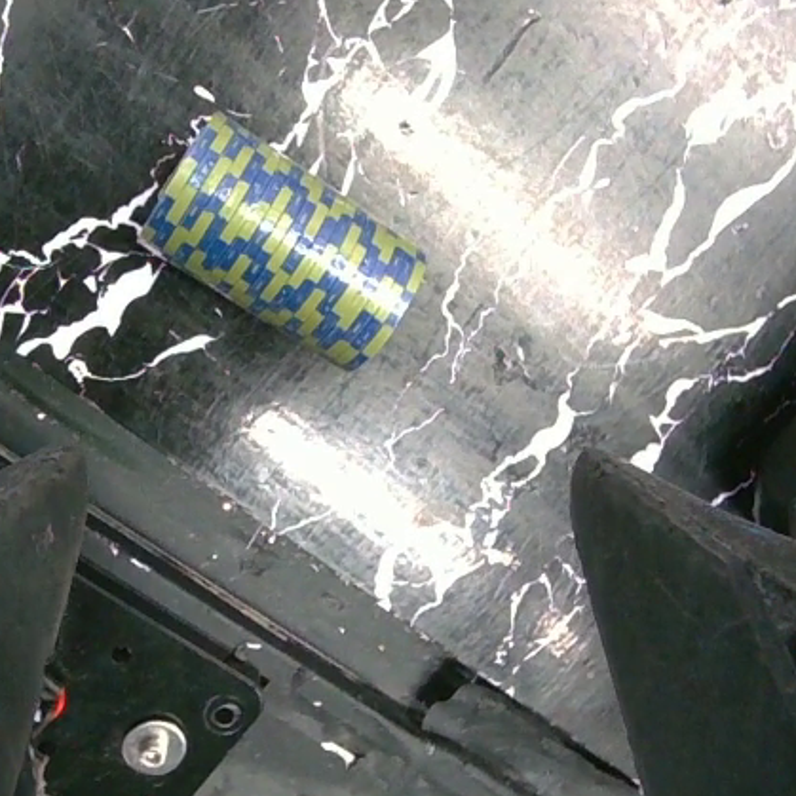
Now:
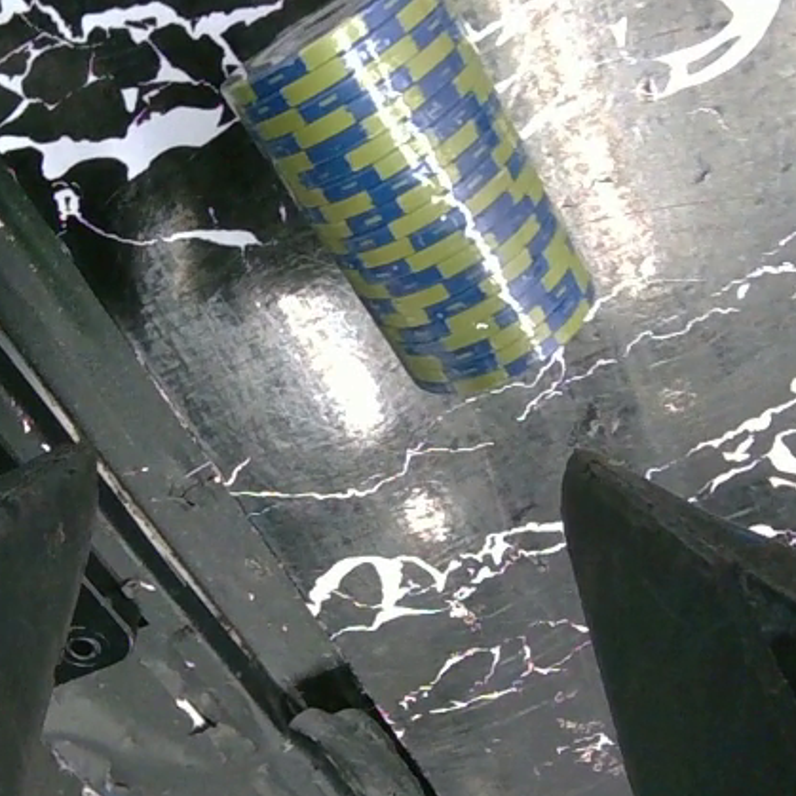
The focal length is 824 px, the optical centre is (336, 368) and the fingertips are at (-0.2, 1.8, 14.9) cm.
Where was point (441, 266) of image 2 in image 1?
[311, 277]
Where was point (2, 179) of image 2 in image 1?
[32, 378]
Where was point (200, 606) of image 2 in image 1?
[309, 654]
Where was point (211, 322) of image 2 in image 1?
[206, 408]
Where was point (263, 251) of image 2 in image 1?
[218, 343]
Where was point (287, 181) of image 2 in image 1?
[197, 274]
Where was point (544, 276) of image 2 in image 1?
[379, 255]
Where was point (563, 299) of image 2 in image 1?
[400, 265]
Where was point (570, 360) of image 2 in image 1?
[462, 322]
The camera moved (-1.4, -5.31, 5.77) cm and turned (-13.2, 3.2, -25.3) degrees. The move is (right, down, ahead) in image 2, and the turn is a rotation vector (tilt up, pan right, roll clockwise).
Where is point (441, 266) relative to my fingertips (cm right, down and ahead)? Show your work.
Same point in image 1: (311, 277)
Lens distortion: small
With the camera's turn undone = (311, 277) rotated by (13.2, -3.2, 25.3) degrees = (350, 70)
Disparity in y = 70 - 266 = -196 px
Pixels from centre = 70 - 368 = -298 px
Depth = (focal length · move down - pixels from centre · move ahead) / disparity = (824 · (-5.31) - (-298) · 5.77) / (-196) = (-4375.44 - (-1719.46)) / (-196) = -2655.98 / (-196) = 13.6 cm
Right of the camera = (x - centre x) · depth / focal length = (441 - 336) · 13.6 / 824 = 1.7 cm
Down from the camera = (y - centre y) · depth / focal length = (266 - 368) · 13.6 / 824 = -1.7 cm
From the fingertips = (right, down, depth) - fingertips = (1.7, -1.7, 13.6) - (-0.2, 1.8, 14.9) = (1.9, -3.5, -1.3) cm
Between the fingers? no
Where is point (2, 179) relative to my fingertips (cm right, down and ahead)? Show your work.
Same point in image 1: (32, 378)
Lens distortion: small
With the camera's turn undone = (32, 378) rotated by (13.2, -3.2, 25.3) degrees = (35, 37)
Disparity in y = 37 - 179 = -142 px
Pixels from centre = 37 - 368 = -331 px
Depth = (focal length · move down - pixels from centre · move ahead) / disparity = (824 · (-5.31) - (-331) · 5.77) / (-142) = (-4375.44 - (-1909.87)) / (-142) = -2465.57 / (-142) = 17.4 cm
Right of the camera = (x - centre x) · depth / focal length = (2 - 336) · 17.4 / 824 = -7.1 cm
Down from the camera = (y - centre y) · depth / focal length = (179 - 368) · 17.4 / 824 = -4.0 cm
From the fingertips = (right, down, depth) - fingertips = (-7.1, -4.0, 17.4) - (-0.2, 1.8, 14.9) = (-6.9, -5.8, 2.5) cm
Between the fingers? no
